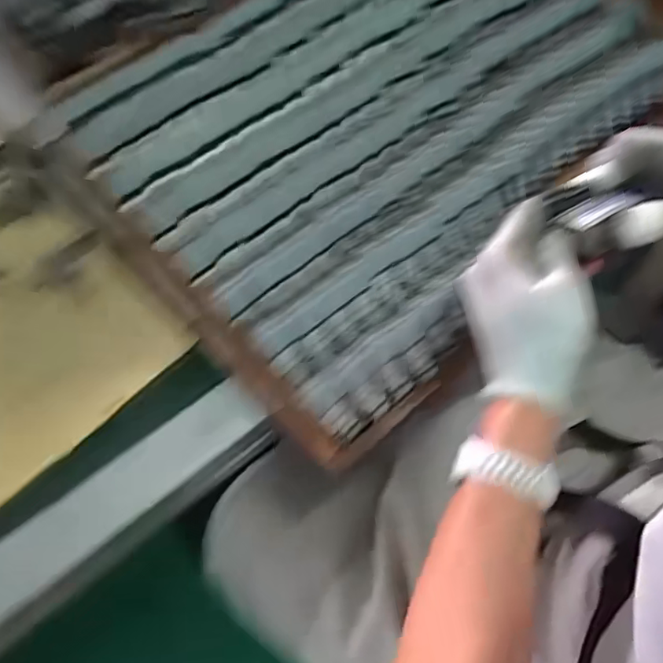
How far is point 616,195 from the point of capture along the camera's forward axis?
38.6cm

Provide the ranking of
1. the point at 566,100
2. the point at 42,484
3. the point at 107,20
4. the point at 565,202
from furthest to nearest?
the point at 107,20 → the point at 566,100 → the point at 42,484 → the point at 565,202

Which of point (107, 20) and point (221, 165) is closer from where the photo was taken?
point (221, 165)

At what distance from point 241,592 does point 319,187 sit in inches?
13.47

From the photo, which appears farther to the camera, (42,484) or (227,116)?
(227,116)

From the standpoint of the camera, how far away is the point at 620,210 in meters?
0.366

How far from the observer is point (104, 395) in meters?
0.505

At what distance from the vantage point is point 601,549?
0.364m

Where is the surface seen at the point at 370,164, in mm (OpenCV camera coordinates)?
(34, -141, 505)

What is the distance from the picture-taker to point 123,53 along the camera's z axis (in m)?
0.586

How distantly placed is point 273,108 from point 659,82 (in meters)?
0.356

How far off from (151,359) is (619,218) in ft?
1.236

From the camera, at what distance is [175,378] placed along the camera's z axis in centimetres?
49.4

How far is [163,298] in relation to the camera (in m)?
0.506

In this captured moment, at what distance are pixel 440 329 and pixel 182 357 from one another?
0.690 feet

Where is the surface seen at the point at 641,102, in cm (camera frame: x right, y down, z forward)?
(29.1, -21.4, 54.9)

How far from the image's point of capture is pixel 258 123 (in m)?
0.522

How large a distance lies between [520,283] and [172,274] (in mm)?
271

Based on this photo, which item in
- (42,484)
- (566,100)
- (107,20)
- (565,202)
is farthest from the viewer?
(107,20)

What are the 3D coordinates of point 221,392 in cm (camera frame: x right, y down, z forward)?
(-9.1, 5.1, 49.8)

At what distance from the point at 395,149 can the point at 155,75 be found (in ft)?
0.752

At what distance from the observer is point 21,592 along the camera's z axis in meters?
0.461
